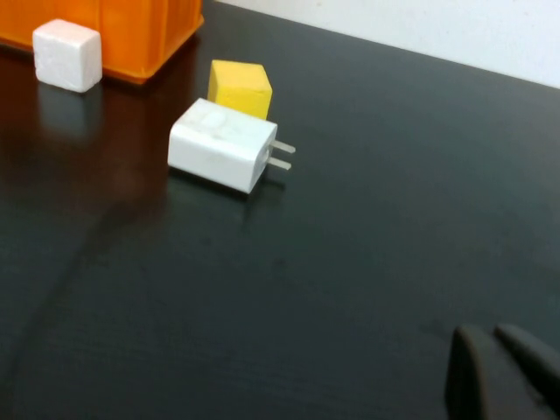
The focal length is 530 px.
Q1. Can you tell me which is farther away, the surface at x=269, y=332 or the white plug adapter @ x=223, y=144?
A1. the white plug adapter @ x=223, y=144

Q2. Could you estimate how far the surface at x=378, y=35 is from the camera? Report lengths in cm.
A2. 53.9 cm

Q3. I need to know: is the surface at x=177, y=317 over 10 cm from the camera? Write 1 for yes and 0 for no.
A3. 1

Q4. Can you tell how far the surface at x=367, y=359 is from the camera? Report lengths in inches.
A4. 9.6 in

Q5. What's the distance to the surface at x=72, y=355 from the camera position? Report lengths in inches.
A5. 8.5 in

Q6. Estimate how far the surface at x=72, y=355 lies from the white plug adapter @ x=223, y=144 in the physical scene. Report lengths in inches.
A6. 5.4 in

